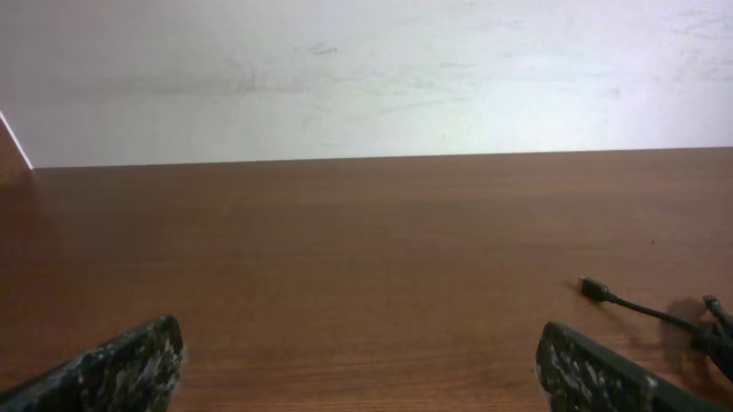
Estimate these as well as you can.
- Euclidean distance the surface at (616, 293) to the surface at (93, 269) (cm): 52.2
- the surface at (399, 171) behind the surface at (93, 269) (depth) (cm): 18.6
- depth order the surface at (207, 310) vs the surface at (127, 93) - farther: surface at (127, 93)
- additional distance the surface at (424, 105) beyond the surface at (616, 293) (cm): 24.3
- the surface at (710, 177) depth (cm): 53.1
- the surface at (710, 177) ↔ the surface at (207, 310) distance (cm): 68.3
